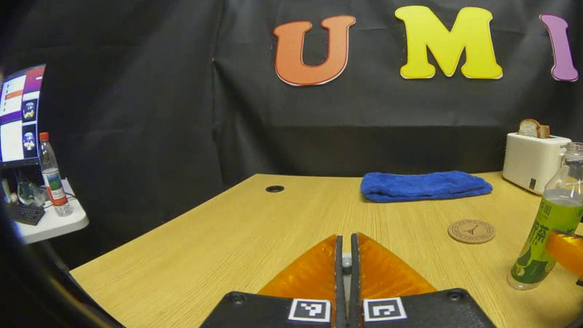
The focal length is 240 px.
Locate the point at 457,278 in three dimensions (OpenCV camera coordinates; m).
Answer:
(0.177, 0.163, 0.185)

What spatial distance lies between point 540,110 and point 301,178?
0.802 meters

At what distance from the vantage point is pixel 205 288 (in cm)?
22.6

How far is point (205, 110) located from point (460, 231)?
86.8cm

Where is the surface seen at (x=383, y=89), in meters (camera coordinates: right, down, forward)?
(0.258, -0.242, 0.586)

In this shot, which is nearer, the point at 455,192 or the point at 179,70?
the point at 455,192

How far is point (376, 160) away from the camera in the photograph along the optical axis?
2.087 ft

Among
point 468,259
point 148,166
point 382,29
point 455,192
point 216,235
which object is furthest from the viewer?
point 148,166

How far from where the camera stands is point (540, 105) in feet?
1.148

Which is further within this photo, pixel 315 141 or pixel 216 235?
pixel 315 141

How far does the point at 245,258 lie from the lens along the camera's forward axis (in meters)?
0.299

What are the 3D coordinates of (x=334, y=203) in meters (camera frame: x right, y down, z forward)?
(0.090, 0.099, 0.490)

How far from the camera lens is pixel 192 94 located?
76.5 centimetres

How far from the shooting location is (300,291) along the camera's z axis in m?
0.093

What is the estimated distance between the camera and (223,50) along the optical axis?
0.789 m

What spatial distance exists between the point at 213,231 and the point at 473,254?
0.407m

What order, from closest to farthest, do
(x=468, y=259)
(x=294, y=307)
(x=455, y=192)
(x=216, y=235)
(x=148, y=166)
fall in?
(x=294, y=307), (x=468, y=259), (x=216, y=235), (x=455, y=192), (x=148, y=166)

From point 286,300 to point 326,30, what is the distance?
2.645 feet

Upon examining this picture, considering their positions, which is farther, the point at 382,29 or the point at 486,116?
the point at 382,29

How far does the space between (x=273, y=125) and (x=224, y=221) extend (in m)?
0.433

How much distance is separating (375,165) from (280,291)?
60.7 centimetres

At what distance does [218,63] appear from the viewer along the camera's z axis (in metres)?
0.799

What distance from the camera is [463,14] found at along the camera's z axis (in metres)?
0.404
